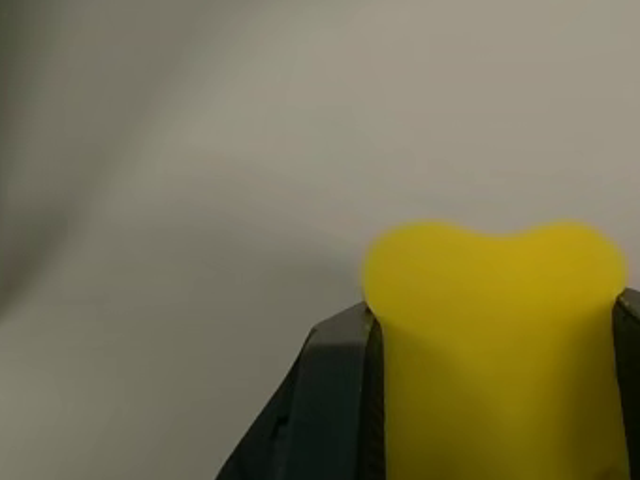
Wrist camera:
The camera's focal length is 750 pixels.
### Is the small yellow oblong eraser located at <490, 298> more than 6.4 inches from where the picture was taken? Write 1 for yes and 0 for no.
0

### What depth would a depth sensor at the camera report for the point at <622, 375> (inches)? A rough figure will do.
3

### If I'm looking through this camera, how far away is the point at <418, 305> (inches)? A rough figure will do.
4

